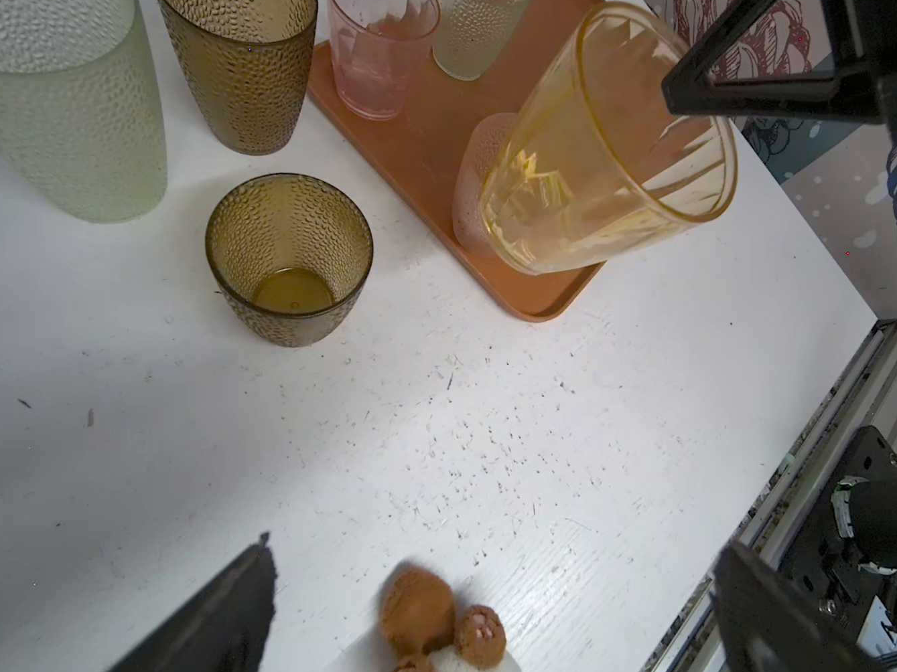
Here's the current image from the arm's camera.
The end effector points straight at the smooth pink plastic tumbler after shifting 8 centimetres to the left and 12 centimetres up.
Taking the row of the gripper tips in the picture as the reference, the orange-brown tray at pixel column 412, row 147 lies above it.
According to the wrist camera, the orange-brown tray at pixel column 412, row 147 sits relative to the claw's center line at 3 centimetres up.
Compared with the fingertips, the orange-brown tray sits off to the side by 6 centimetres to the left.
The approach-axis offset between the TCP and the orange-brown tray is 31 centimetres.
